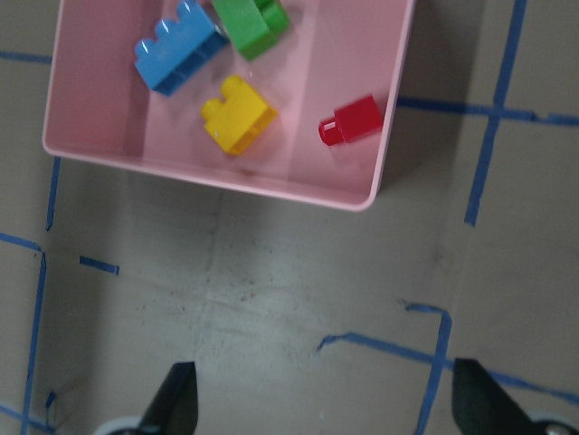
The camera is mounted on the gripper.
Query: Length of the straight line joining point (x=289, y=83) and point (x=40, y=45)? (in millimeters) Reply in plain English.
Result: The actual distance between point (x=289, y=83) and point (x=40, y=45) is close to 349 mm.
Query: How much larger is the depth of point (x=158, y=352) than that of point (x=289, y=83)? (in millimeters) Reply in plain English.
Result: From the camera, point (x=158, y=352) is more distant than point (x=289, y=83) by 66 mm.
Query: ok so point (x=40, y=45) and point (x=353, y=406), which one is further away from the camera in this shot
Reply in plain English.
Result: Given point (x=40, y=45) and point (x=353, y=406), the farther one from the lens is point (x=40, y=45).
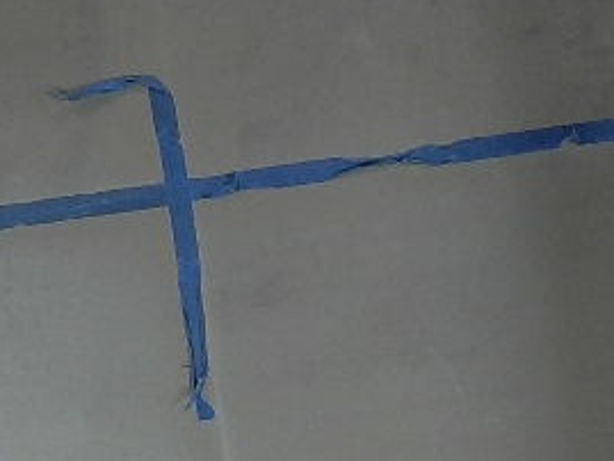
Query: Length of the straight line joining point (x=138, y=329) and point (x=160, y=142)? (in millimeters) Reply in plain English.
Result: The actual distance between point (x=138, y=329) and point (x=160, y=142) is close to 83 mm.
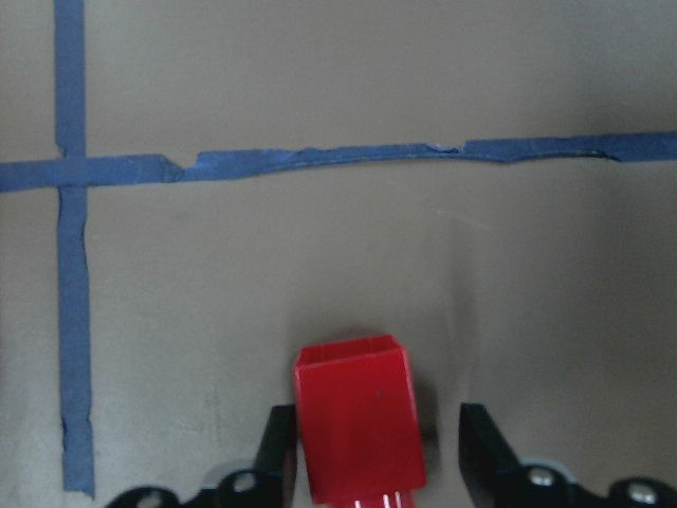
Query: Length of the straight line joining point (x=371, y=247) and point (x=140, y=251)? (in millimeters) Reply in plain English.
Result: The actual distance between point (x=371, y=247) and point (x=140, y=251) is close to 78 mm.
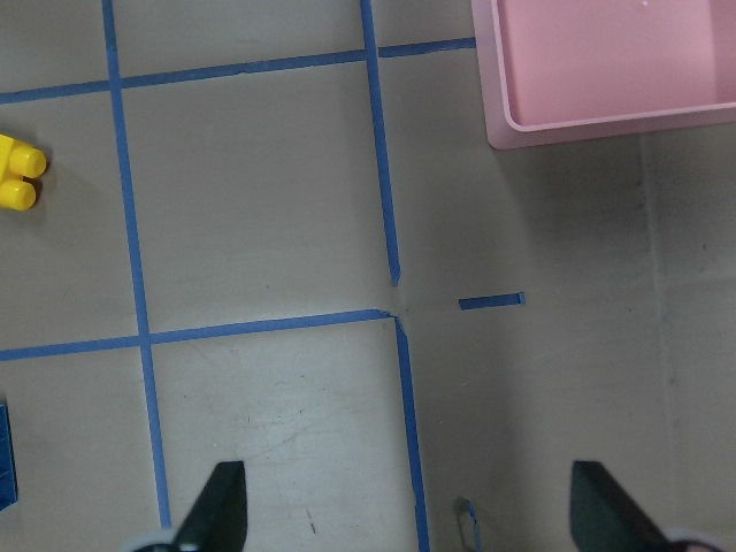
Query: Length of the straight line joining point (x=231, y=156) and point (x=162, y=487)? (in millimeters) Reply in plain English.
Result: The actual distance between point (x=231, y=156) and point (x=162, y=487) is close to 319 mm.
